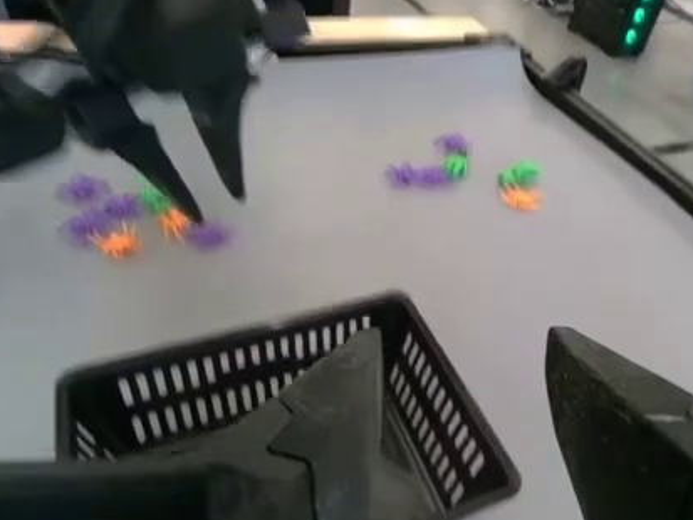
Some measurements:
[INFO] d(the surface at (x=212, y=477), the surface at (x=76, y=114)) (metres): 0.30
[INFO] d(the surface at (x=49, y=237), the surface at (x=646, y=286)) (metres): 0.37
[INFO] d(the surface at (x=546, y=168), the surface at (x=61, y=400)) (metres): 0.37
[INFO] the surface at (x=646, y=286) range from camera (metres): 0.33
[INFO] the surface at (x=546, y=168) camera range (metres): 0.43
[INFO] the surface at (x=326, y=93) camera depth (metres): 0.51
[INFO] distance from camera to the surface at (x=212, y=477) (metres): 0.04
[INFO] more distant: the surface at (x=61, y=400) or the surface at (x=76, y=114): surface at (x=76, y=114)
